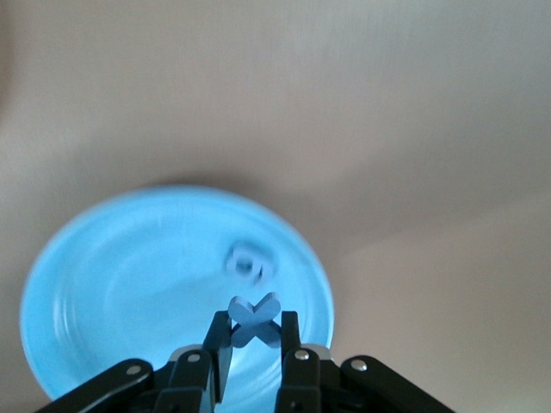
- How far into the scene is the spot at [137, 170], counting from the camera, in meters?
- 0.209 meters
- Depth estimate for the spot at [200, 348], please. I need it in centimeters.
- 12.2 centimeters
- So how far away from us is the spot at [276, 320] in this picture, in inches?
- 8.3 inches
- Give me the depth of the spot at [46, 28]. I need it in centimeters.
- 18.2 centimeters
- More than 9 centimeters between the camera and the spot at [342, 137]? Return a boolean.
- true
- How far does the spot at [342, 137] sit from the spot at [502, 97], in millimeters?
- 112 millimeters
